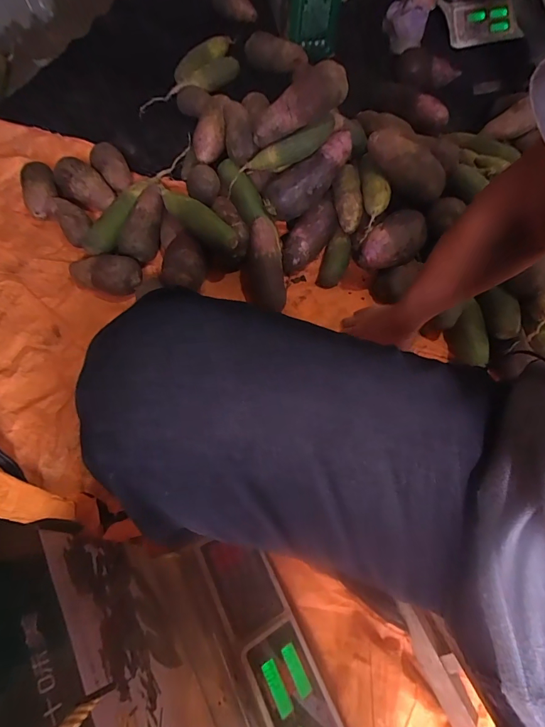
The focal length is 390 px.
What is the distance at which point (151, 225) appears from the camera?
2.436 feet

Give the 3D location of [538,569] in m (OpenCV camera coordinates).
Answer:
(0.146, 0.114, 0.216)

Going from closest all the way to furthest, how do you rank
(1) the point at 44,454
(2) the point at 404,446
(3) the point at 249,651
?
1. (2) the point at 404,446
2. (3) the point at 249,651
3. (1) the point at 44,454

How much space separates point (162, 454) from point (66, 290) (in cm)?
67.9

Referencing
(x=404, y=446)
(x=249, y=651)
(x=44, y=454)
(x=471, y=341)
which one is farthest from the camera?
(x=471, y=341)

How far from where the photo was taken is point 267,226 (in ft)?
2.362

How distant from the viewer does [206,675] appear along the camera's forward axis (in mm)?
427

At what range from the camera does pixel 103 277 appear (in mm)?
691

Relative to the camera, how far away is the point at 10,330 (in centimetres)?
70.9

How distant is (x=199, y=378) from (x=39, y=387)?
58.5cm

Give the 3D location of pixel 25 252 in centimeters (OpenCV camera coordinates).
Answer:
(-49.4, -22.2, 78.6)

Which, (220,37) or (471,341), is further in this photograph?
(220,37)

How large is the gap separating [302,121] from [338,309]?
1.095ft

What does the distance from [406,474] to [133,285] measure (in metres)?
0.613

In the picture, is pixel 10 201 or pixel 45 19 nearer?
pixel 10 201

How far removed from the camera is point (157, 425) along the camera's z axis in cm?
20.4

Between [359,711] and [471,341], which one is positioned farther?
[471,341]

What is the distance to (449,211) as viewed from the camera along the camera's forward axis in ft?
2.340

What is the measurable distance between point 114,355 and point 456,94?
1.469 meters

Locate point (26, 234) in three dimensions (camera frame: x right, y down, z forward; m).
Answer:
(-0.504, -0.265, 0.806)

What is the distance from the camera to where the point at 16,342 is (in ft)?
2.285

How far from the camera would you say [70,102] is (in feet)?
3.077

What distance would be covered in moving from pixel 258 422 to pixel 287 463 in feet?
0.098
